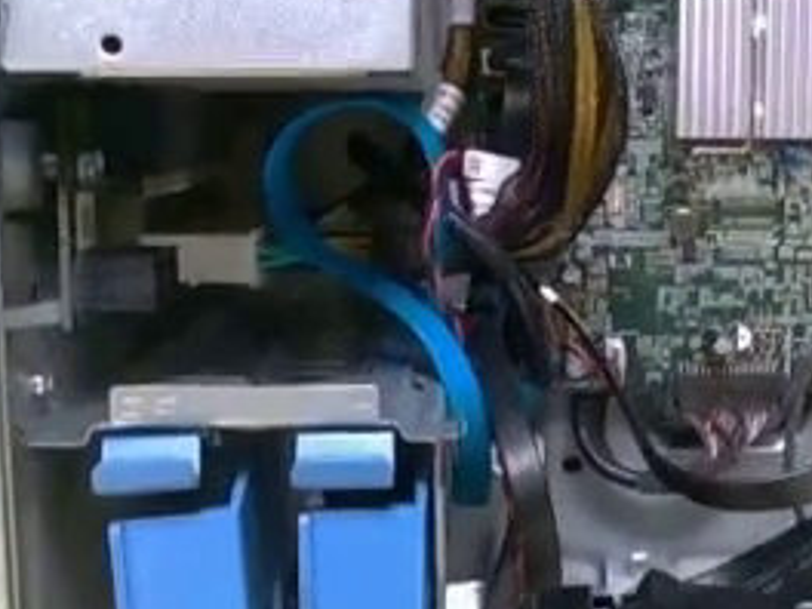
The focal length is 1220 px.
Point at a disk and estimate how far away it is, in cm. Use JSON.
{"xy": [222, 555], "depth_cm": 20.2}
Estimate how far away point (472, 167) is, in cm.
29.6
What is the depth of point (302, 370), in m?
0.214
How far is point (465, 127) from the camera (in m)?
0.322
